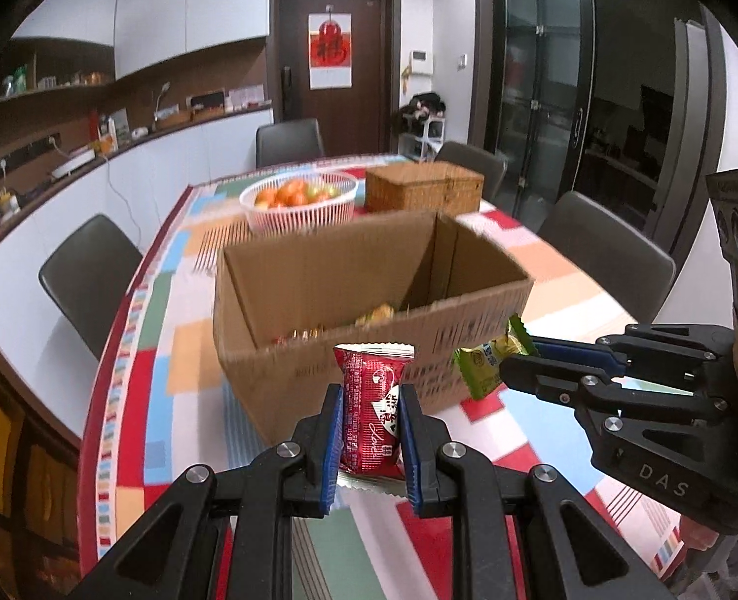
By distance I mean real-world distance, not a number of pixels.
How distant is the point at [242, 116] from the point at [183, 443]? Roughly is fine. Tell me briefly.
Roughly 189 centimeters in a straight line.
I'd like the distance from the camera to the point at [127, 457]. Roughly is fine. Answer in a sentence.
It's about 22 centimeters away.
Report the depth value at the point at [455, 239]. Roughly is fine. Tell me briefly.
Roughly 30 centimeters.
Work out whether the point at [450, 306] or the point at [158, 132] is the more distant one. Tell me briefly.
Farther: the point at [158, 132]
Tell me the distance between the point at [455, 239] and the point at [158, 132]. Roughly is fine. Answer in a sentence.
I'd say 202 centimeters.
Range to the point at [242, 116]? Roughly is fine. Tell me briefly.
Somewhere near 150 centimeters.
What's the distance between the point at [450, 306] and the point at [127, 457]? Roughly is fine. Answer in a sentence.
I get 36 centimeters.
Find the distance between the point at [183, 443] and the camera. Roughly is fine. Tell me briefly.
Estimated at 25 centimeters.
